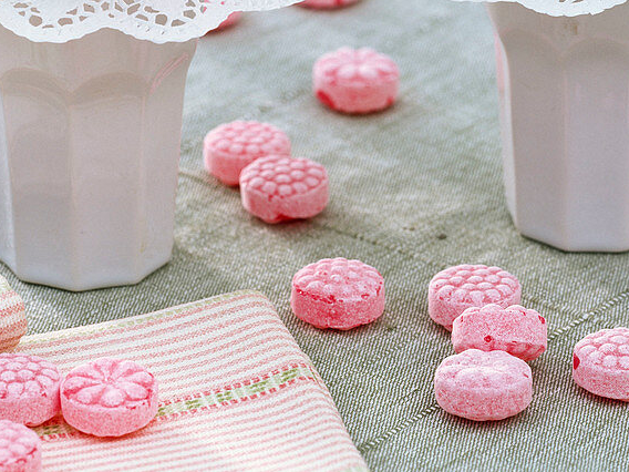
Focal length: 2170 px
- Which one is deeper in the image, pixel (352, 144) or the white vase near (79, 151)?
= pixel (352, 144)
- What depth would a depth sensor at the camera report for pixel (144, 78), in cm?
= 48.0
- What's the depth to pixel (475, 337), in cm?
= 46.5
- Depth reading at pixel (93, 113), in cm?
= 48.1
